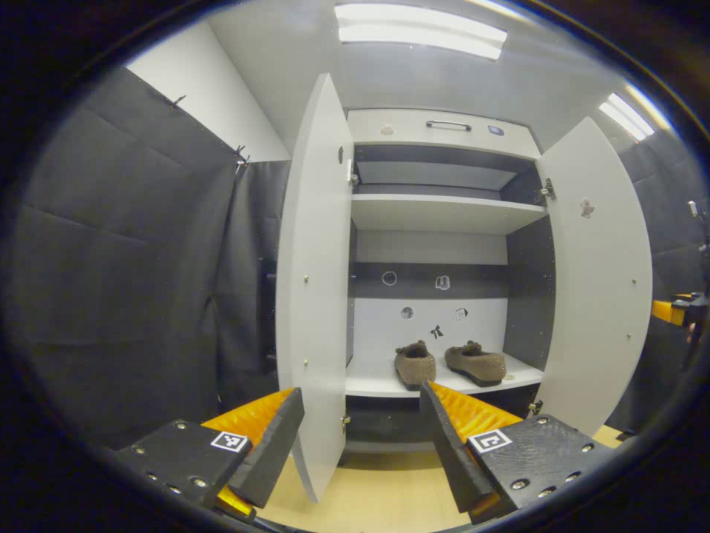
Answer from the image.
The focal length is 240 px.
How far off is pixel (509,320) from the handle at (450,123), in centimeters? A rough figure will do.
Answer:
~72 cm.
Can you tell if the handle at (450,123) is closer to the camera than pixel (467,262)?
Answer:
Yes.
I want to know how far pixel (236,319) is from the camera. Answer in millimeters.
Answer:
~1013 mm.
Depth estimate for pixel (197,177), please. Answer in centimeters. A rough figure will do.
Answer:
~92 cm.
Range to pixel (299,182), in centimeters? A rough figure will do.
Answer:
~22 cm.
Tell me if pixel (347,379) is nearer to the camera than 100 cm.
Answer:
Yes.
